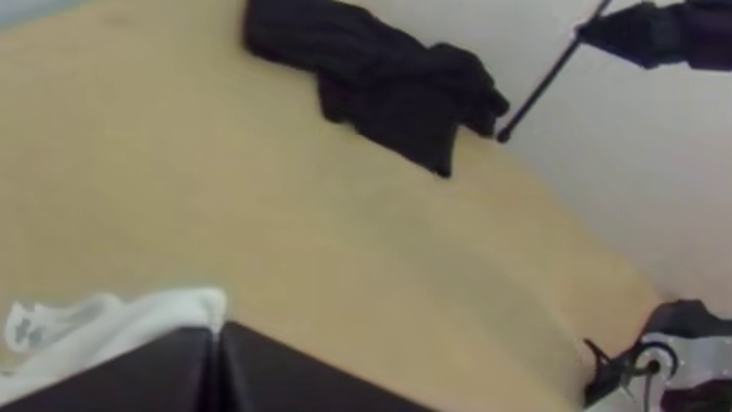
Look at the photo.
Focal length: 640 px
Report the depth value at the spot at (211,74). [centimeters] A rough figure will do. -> 63 centimeters
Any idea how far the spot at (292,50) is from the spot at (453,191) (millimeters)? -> 235 millimeters
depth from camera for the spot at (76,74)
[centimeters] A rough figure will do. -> 54 centimeters
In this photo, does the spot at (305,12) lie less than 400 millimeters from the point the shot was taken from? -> nope
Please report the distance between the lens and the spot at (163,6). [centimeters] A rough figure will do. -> 67 centimeters
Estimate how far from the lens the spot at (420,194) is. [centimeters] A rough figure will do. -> 67 centimeters
